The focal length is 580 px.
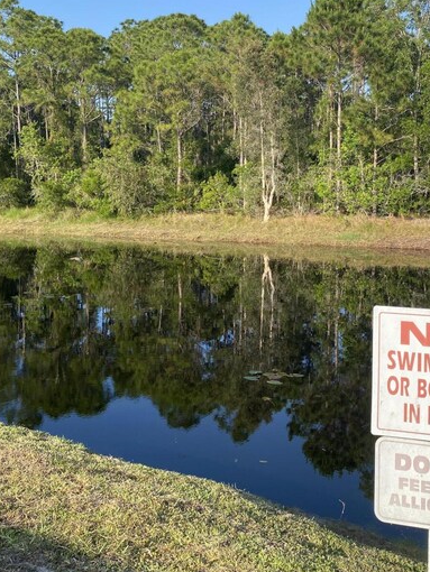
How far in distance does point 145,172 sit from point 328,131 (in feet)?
38.2

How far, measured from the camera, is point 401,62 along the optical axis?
31.8 metres

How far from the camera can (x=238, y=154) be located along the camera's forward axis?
39.3 metres

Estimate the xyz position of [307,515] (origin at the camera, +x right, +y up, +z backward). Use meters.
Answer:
(0.90, -2.24, -5.90)

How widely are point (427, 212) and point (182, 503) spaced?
29.3 m

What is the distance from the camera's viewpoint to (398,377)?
8.60 ft

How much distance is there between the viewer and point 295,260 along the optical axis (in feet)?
82.1

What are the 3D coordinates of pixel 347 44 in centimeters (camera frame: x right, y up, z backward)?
(667, 1221, -2877)

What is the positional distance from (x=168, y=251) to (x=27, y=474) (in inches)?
926

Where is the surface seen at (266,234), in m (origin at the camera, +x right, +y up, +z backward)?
(2.74, 2.76, -31.03)

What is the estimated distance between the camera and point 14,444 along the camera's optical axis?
5.77 metres

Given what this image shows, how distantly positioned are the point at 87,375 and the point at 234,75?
25.3 metres

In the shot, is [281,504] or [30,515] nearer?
[30,515]

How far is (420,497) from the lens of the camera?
2652 mm

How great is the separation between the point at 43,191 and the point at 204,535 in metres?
37.9

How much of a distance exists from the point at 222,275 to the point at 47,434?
48.1 ft

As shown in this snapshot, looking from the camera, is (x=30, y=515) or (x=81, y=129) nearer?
(x=30, y=515)

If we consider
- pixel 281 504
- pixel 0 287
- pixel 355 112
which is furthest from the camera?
pixel 355 112

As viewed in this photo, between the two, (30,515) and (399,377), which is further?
(30,515)

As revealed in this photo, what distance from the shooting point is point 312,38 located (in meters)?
29.3

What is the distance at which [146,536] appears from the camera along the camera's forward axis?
12.8 feet

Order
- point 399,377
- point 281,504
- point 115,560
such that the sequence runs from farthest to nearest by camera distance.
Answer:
1. point 281,504
2. point 115,560
3. point 399,377

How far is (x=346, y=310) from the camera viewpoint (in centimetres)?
1579
